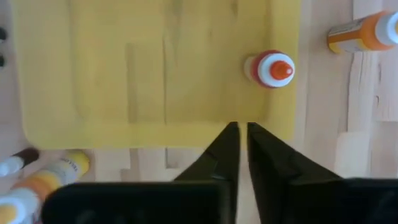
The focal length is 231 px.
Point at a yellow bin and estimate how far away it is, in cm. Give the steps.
Position in the image: (142, 54)
Edge pixels: (17, 58), (297, 58)
Span in the image = 297 - 17 = 280 px
Physical span ≈ 33.3 cm
Depth = focal length × physical span / span in the image = 231 × 33.3 / 280 = 27.5 cm
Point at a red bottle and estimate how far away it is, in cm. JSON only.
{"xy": [272, 70], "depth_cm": 18.1}
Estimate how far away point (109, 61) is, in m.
0.272
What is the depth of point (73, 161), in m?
0.260
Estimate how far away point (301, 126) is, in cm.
29.4
